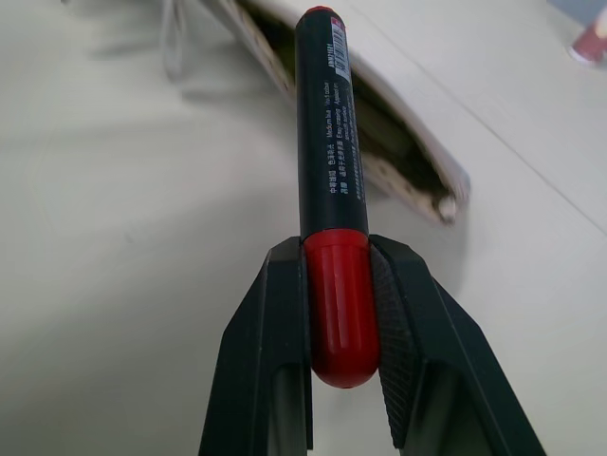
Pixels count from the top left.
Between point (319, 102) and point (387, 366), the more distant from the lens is point (319, 102).
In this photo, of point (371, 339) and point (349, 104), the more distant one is point (349, 104).
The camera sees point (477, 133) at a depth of 31.8 cm.
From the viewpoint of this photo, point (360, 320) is 7.6 cm away.
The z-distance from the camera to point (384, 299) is 7.4 cm.
